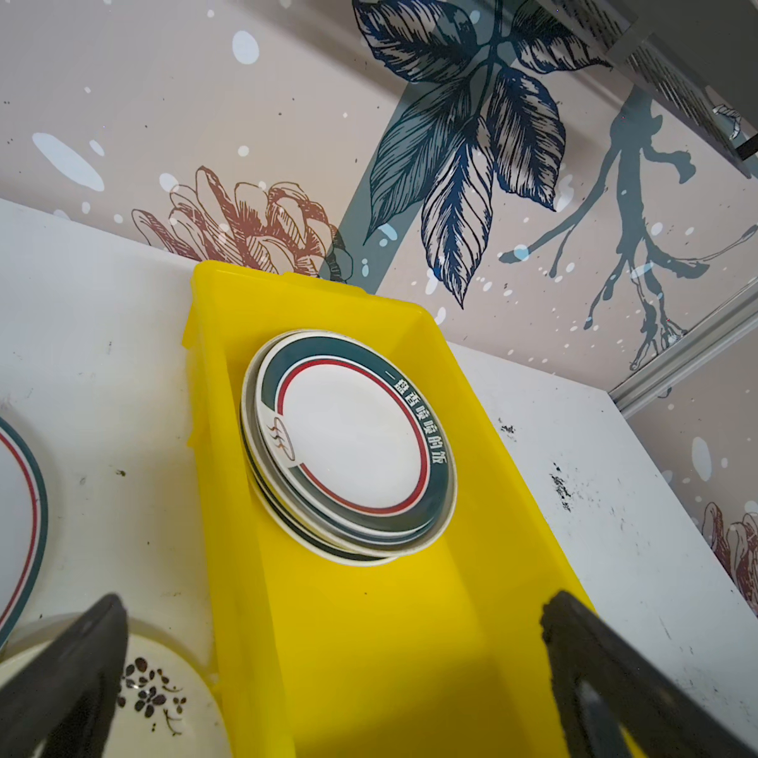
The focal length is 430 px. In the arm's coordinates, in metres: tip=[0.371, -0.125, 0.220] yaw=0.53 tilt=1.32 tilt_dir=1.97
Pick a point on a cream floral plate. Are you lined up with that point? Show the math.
Cream floral plate: pixel (156, 689)
Where the gripper would land if lowered straight down: below the picture
Error right in the picture ~ -0.005 m
Error up in the picture ~ 0.027 m
Picture right, in the arm's axes = (cos(yaw), sin(yaw)) = (cos(0.53), sin(0.53)) = (0.863, 0.506)
Picture up, in the arm's axes = (-sin(yaw), cos(yaw)) = (-0.506, 0.863)
Move = error right * picture right + error up * picture up = -0.005 * (0.863, 0.506) + 0.027 * (-0.506, 0.863) = (-0.018, 0.021) m
New position = tip + move = (0.371, -0.125) + (-0.018, 0.021) = (0.353, -0.104) m
Length of the move = sqrt((-0.018)**2 + 0.021**2) = 0.028 m
Lined up (within 0.02 m)? 0.028 >= 0.02, so no
